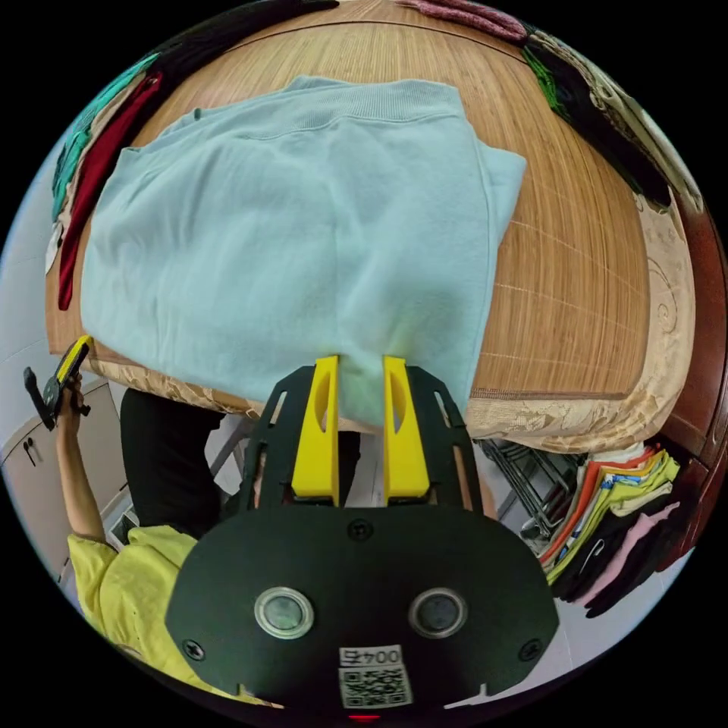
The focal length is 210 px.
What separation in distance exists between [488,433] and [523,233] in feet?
0.953

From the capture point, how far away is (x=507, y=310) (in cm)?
23.0

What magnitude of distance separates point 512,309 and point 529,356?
0.074 meters

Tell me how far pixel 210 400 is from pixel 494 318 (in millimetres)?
446

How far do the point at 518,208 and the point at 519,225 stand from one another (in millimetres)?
26

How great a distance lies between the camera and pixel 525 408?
10.58 inches

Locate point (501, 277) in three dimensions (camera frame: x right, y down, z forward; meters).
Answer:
(0.170, -0.117, 0.219)

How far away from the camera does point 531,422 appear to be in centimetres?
27.9

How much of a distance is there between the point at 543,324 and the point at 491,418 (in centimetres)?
15.6

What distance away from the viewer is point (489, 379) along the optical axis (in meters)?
0.256

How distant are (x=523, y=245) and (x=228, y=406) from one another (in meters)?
0.499

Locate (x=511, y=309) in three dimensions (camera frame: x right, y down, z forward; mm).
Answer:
(187, -79, 229)

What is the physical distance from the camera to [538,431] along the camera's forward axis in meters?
0.290

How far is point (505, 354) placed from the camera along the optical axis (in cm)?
24.6

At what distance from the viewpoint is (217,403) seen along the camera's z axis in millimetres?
301

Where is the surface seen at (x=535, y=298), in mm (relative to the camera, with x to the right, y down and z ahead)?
(230, -98, 223)

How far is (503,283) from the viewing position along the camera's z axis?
0.726ft

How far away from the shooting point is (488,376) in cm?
25.5
